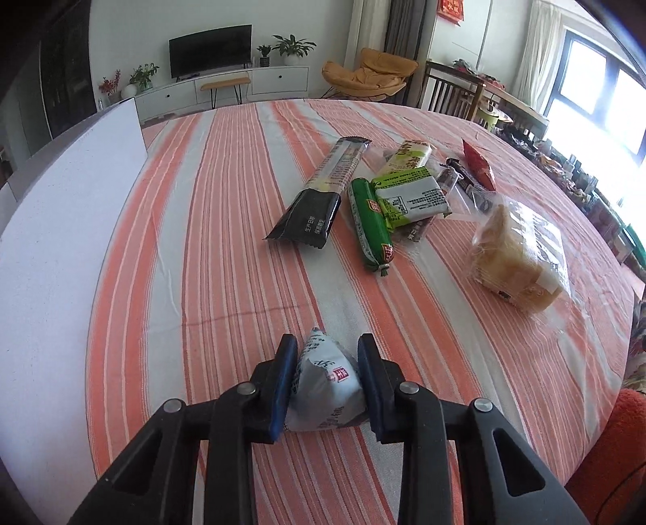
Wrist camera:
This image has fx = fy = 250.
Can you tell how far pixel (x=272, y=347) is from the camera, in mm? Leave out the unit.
130
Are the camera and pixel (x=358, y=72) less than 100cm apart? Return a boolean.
False
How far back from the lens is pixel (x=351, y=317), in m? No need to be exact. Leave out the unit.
0.15
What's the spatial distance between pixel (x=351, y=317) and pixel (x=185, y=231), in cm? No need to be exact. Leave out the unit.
15
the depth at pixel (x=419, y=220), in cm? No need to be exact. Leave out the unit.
18
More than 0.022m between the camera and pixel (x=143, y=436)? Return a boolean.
True
